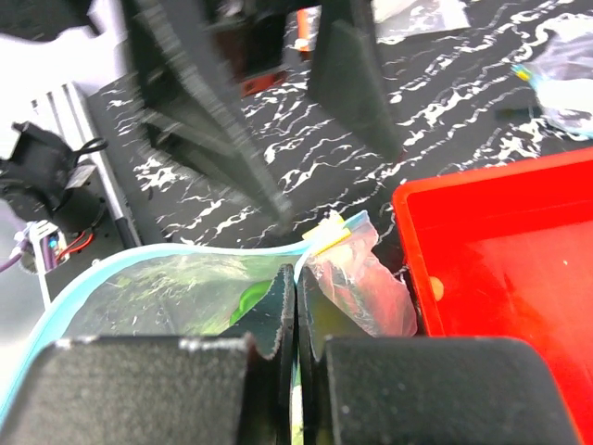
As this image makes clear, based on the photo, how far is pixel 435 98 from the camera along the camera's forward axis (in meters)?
0.491

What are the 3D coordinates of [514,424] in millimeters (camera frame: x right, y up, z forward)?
(18, -16, 29)

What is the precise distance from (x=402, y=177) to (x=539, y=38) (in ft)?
0.993

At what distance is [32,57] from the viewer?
592mm

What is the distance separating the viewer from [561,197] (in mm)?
380

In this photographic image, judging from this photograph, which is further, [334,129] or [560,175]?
[334,129]

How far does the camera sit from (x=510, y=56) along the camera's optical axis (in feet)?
1.651

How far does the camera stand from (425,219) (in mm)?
390

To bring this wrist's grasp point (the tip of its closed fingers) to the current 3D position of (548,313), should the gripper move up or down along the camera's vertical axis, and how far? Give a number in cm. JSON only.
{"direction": "down", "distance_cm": 6.5}

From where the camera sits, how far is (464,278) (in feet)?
1.231

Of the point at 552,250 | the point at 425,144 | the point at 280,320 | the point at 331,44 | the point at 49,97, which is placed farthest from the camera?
the point at 49,97

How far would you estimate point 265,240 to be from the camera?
44.0 centimetres

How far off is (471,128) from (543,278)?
8.09 inches

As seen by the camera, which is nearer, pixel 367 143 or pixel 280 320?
pixel 280 320

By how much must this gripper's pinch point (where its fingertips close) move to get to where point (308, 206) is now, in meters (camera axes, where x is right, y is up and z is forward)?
(0.011, 0.044, 0.301)

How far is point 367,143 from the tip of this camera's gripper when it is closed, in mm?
92

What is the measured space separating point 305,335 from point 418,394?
0.172ft

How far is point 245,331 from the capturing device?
82mm

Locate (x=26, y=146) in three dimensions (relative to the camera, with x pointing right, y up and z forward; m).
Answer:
(-0.285, 0.083, 0.374)

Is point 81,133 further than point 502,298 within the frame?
Yes

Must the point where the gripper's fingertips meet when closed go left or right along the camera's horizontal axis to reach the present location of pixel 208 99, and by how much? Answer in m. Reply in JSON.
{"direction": "left", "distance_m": 0.034}

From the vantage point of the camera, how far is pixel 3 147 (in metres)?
0.354

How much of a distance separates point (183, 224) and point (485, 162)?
0.384 meters

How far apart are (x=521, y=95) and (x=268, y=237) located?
378mm

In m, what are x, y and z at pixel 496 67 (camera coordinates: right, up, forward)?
(0.272, 0.221, 0.498)

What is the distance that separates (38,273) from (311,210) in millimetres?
370

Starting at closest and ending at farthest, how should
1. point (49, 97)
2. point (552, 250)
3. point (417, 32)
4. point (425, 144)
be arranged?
1. point (552, 250)
2. point (425, 144)
3. point (417, 32)
4. point (49, 97)
